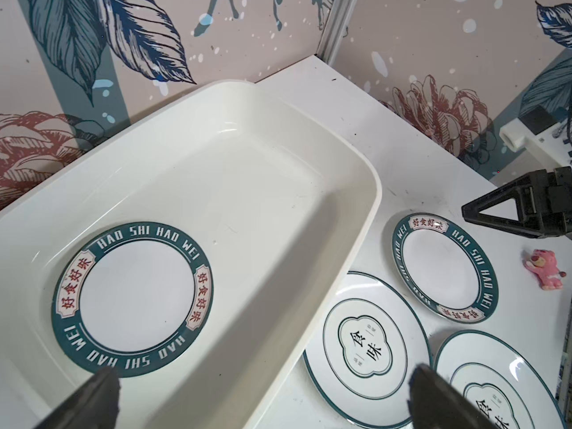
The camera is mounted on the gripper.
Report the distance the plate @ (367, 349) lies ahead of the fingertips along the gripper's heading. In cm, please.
21.4cm
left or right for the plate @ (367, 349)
Right
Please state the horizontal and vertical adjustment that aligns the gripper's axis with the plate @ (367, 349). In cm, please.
14.2cm to the right, then 24.9cm down
